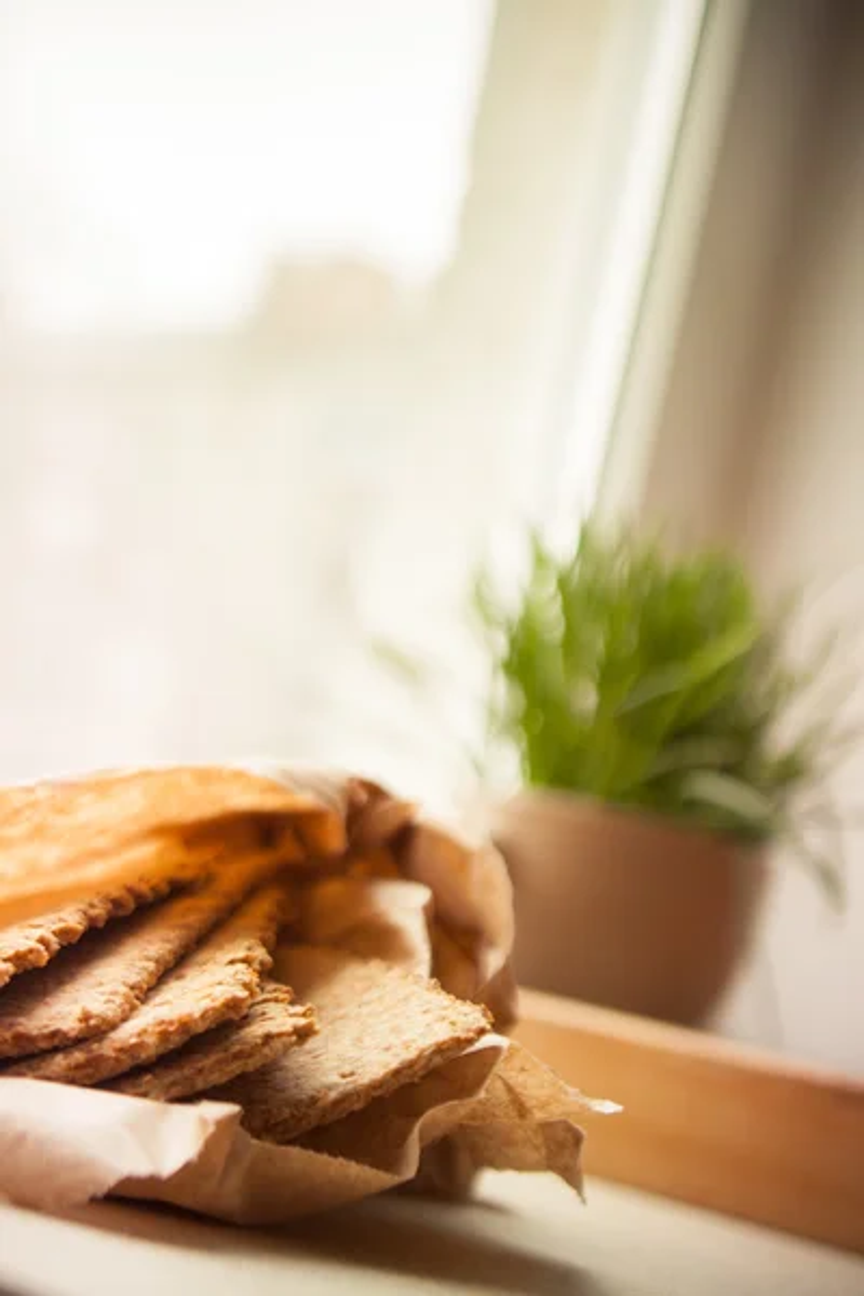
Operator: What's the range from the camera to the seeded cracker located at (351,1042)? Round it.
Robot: 0.68 m
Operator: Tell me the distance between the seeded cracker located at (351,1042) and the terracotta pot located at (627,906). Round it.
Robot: 0.30 m
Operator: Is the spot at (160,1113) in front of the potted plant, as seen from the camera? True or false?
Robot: True
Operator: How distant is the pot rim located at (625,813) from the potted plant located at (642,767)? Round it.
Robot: 0.04 m
